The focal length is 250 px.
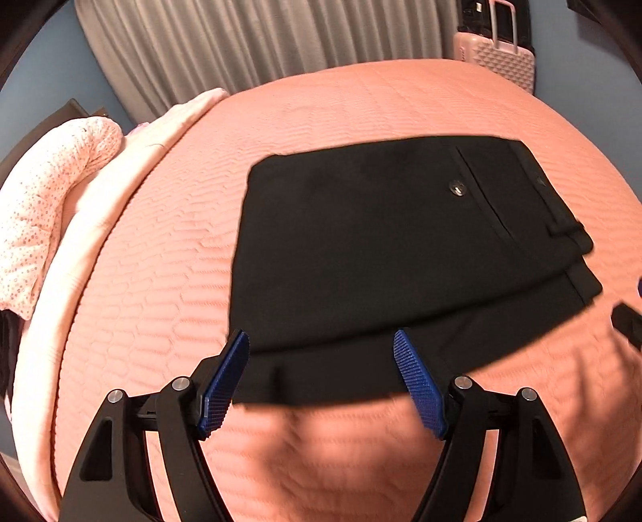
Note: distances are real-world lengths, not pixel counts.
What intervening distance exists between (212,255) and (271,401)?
0.578ft

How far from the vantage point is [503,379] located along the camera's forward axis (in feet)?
0.406

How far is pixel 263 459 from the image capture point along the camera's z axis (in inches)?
5.23

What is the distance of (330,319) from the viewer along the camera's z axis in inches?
6.53

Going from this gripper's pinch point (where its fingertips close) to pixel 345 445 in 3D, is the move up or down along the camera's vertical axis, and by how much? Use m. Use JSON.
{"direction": "down", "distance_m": 0.080}

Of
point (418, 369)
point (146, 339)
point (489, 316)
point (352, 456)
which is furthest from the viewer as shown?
point (146, 339)

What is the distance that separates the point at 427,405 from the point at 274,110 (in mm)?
648

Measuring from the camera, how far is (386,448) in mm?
125

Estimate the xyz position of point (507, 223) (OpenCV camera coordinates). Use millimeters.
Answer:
(173, -43, 182)

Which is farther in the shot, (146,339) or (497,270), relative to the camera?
(146,339)

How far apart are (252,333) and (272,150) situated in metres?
0.317

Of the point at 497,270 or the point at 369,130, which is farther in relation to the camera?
the point at 369,130

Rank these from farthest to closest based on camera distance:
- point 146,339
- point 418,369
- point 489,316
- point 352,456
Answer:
point 146,339, point 489,316, point 352,456, point 418,369

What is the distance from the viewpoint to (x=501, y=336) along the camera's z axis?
0.139 metres

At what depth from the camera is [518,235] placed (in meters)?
0.175

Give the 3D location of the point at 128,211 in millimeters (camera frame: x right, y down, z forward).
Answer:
(-418, -126, 409)

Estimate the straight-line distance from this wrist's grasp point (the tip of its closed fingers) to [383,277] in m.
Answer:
0.074

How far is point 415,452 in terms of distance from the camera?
0.118m

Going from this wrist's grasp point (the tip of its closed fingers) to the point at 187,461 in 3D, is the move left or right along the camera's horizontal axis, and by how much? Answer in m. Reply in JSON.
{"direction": "left", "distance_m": 0.033}

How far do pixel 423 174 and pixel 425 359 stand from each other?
20.1cm

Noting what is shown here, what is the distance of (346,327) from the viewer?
0.159 meters

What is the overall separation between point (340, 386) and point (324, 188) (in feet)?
0.613

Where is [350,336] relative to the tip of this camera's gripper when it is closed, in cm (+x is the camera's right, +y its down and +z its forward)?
(1.9, 0.8, 2.4)

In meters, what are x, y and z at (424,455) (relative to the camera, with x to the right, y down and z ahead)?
(0.065, 0.118, 0.115)

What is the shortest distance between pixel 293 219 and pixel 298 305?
9.4cm

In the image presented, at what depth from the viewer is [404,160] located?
0.238 meters

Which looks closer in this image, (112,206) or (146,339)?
(146,339)
